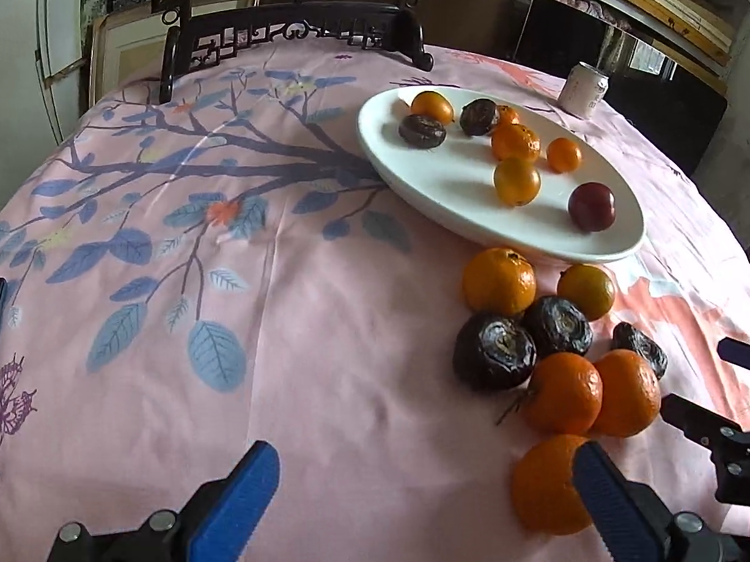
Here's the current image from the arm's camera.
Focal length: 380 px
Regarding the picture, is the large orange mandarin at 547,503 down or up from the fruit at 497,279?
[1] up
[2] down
2
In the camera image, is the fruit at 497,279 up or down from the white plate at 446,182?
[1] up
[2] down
2
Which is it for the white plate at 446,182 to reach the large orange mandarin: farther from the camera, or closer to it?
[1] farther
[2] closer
2
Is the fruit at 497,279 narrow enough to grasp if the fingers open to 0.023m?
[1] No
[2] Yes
1
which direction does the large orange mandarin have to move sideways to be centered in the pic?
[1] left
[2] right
1
